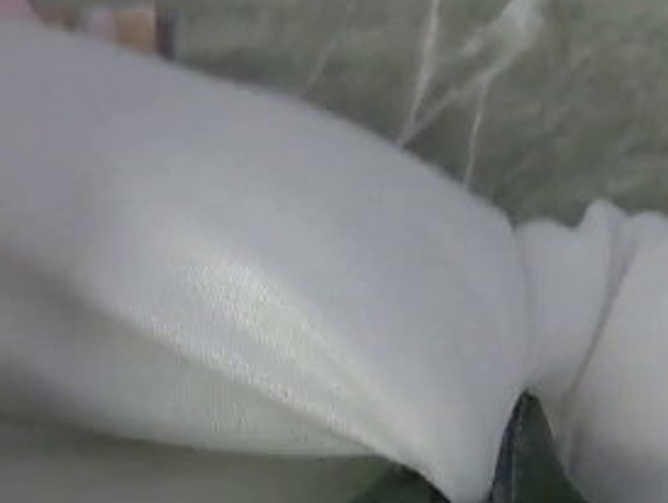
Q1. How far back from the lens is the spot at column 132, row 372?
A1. 165 mm

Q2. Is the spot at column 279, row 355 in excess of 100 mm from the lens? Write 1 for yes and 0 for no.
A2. 1

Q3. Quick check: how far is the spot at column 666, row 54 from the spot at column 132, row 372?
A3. 196 mm

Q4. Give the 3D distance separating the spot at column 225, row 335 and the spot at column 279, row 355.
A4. 10 mm

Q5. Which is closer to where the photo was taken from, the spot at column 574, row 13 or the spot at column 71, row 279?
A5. the spot at column 71, row 279

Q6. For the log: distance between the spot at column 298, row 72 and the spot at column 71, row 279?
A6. 162 mm

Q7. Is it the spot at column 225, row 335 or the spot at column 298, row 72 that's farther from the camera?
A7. the spot at column 298, row 72

